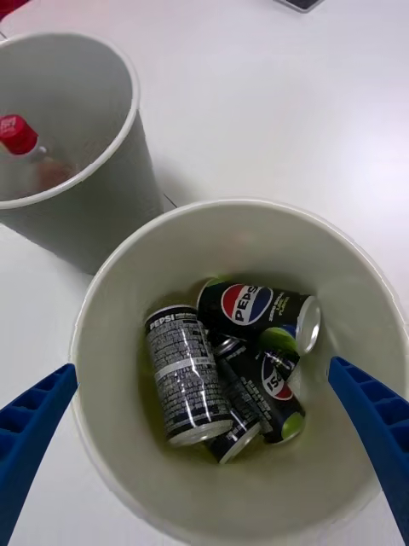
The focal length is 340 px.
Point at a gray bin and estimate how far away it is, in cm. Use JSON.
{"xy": [102, 196], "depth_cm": 30.7}
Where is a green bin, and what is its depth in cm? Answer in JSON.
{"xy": [357, 282], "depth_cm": 22.9}
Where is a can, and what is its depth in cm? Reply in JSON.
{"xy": [184, 366], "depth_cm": 26.7}
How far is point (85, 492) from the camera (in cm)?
37.9
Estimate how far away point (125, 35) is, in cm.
67.7
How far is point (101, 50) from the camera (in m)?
0.33
